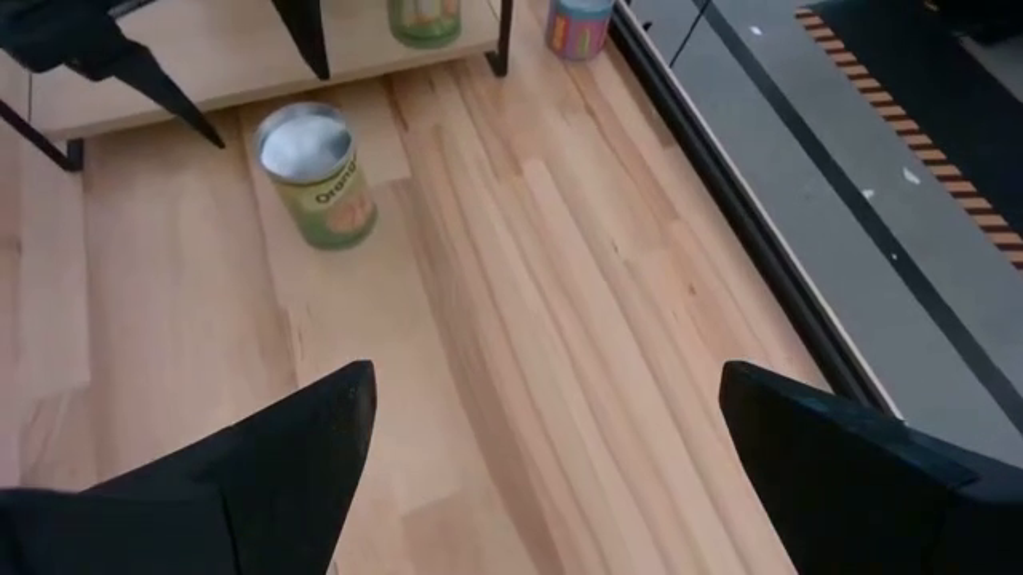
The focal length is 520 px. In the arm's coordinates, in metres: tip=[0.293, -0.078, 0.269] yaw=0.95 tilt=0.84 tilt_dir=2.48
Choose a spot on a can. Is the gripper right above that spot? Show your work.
Can: pixel (304, 136)
Going straight down, the gripper lands at: (504, 505)
Error right in the picture ≈ -0.145 m
Error up in the picture ≈ 0.228 m
Picture right, in the arm's axes = (cos(yaw), sin(yaw)) = (cos(0.95), sin(0.95)) = (0.582, 0.813)
Picture up, in the arm's axes = (-sin(yaw), cos(yaw)) = (-0.813, 0.582)
Move = error right × picture right + error up × picture up = -0.145 × (0.582, 0.813) + 0.228 × (-0.813, 0.582) = (-0.270, 0.015) m
Target = tip + move = (0.293, -0.078) + (-0.270, 0.015) = (0.023, -0.063) m
Distance to move = √((-0.270)² + 0.015²) = 0.270 m
Lined up (within 0.02 m)? 0.270 ≥ 0.02, so no
